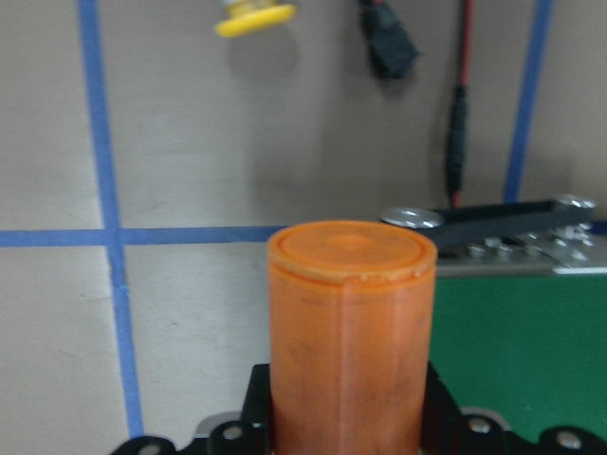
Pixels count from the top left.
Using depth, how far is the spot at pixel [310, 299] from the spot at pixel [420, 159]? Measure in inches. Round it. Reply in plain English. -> It comes to 7 in.
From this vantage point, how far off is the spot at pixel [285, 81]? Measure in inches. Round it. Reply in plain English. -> It's about 10 in away.
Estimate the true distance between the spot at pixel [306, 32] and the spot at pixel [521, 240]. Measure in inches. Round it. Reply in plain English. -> About 6 in apart.
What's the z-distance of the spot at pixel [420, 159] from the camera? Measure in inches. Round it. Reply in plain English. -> Roughly 10 in.
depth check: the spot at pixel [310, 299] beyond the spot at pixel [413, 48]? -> no
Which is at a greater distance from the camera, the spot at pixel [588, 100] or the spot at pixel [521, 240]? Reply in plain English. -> The spot at pixel [588, 100] sits farther back.
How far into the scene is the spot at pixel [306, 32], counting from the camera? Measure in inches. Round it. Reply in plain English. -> 9 in or so.
